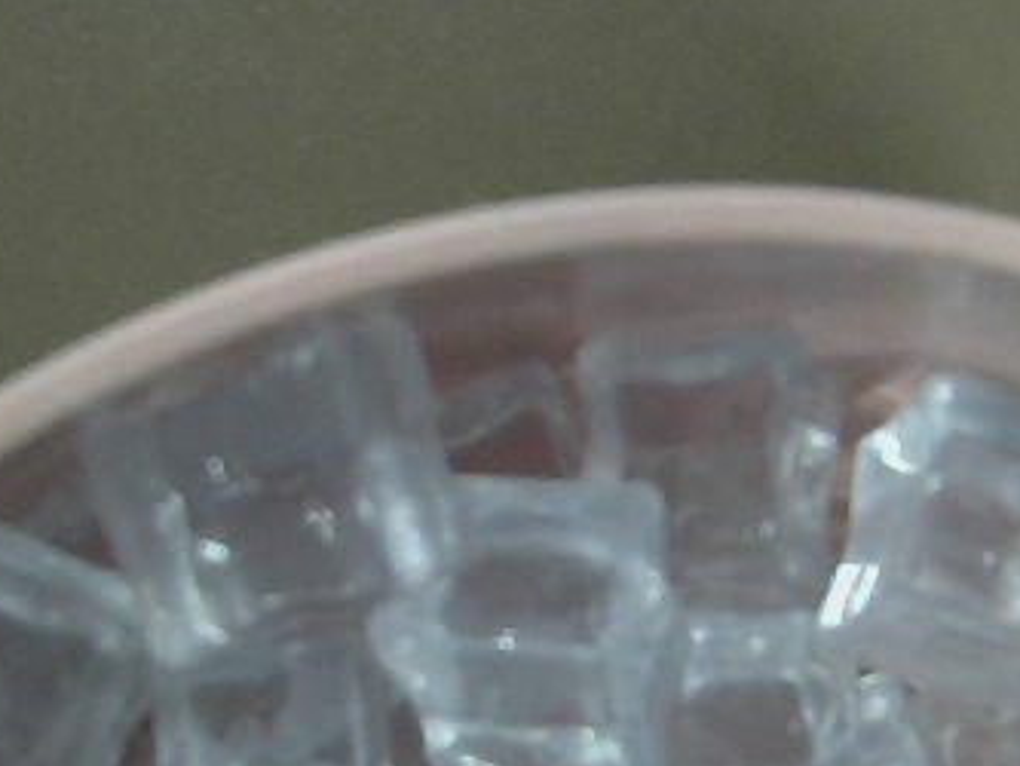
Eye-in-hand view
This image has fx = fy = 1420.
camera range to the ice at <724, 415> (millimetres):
129
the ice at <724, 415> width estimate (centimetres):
2.2
